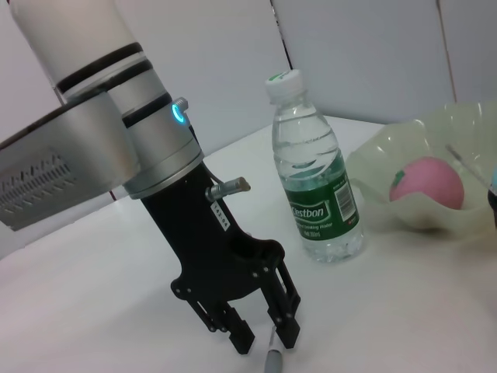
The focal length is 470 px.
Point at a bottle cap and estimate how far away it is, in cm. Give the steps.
Location: (283, 85)
Endpoints: (267, 92), (302, 79)
Span in the image = sqrt((302 - 267)**2 + (92 - 79)**2) = 37 px
Real span ~ 3.1 cm
Depth = focal length * real span / span in the image = 470 * 3.1 / 37 = 39.4 cm
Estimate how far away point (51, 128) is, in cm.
22.7
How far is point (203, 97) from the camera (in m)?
0.852
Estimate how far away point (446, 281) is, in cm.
37.4
